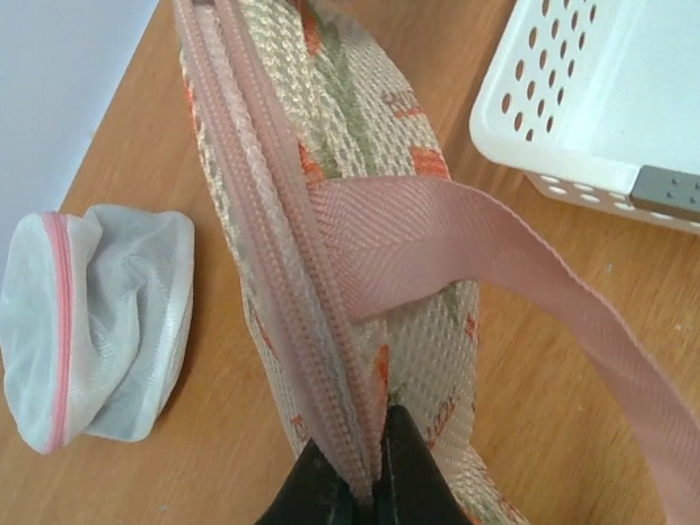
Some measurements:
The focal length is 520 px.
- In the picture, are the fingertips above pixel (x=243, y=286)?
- No.
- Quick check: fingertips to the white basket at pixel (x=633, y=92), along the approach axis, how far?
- Roughly 19.2 cm.
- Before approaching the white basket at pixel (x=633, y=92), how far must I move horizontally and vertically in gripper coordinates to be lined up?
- Right 13.0 cm, up 3.4 cm.
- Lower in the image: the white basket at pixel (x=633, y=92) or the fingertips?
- The fingertips.
